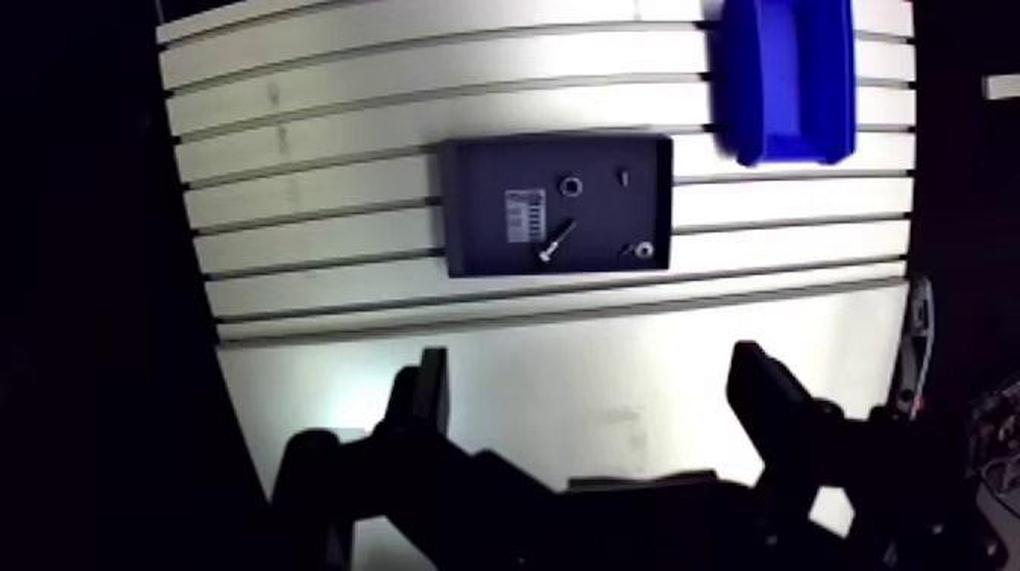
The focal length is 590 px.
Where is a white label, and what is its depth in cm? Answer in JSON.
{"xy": [524, 213], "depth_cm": 54.1}
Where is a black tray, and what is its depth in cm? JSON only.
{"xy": [469, 251], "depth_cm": 55.4}
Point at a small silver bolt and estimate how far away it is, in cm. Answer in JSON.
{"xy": [557, 243], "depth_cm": 54.3}
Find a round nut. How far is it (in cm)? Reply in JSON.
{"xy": [572, 184], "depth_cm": 52.9}
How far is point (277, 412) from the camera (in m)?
0.614
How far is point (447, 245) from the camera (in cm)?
52.7
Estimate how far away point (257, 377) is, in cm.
59.9
